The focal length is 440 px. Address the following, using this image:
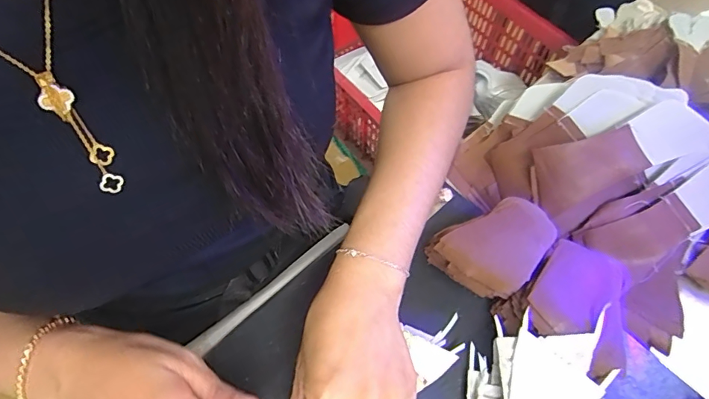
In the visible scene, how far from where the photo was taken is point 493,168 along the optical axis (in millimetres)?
447

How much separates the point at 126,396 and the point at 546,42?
2.907ft

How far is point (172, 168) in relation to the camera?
0.700 ft

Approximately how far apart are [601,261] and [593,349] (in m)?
0.072

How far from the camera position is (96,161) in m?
0.196

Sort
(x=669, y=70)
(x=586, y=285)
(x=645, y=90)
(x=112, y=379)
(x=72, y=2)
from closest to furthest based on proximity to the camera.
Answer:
(x=72, y=2) → (x=112, y=379) → (x=586, y=285) → (x=645, y=90) → (x=669, y=70)

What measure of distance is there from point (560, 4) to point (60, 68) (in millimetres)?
891

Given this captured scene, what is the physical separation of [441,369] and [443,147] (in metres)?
0.164

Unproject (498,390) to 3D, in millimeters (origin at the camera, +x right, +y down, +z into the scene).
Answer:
(106, 140, 322)

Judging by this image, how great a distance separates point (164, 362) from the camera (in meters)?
0.255

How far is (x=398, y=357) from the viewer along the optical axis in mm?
285

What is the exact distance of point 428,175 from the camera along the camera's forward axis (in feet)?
1.085

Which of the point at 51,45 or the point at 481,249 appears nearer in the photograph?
the point at 51,45

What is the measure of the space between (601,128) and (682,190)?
0.270 feet

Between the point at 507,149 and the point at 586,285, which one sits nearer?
the point at 586,285

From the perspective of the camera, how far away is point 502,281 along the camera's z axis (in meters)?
0.323

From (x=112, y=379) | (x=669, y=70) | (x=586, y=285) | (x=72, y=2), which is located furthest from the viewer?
(x=669, y=70)

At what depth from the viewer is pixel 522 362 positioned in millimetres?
309

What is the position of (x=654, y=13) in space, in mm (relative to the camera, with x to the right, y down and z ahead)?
(393, -244, 573)

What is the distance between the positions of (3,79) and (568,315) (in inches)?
13.67

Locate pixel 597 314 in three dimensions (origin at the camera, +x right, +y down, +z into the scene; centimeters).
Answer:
(17.4, 8.2, 31.3)

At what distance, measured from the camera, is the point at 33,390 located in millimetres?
264

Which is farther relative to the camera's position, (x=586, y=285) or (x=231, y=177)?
(x=586, y=285)
